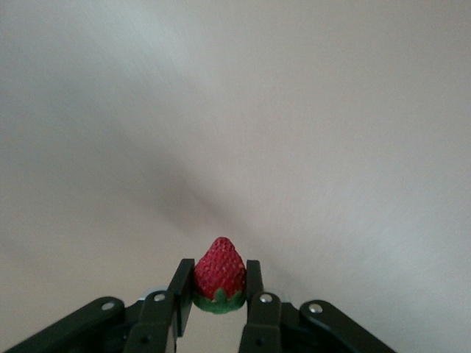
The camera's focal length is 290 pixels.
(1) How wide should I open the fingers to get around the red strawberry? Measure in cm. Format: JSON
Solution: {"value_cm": 2.6}
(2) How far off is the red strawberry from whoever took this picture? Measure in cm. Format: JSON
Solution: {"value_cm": 13.6}
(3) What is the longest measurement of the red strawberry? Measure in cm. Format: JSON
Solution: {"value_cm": 3.7}
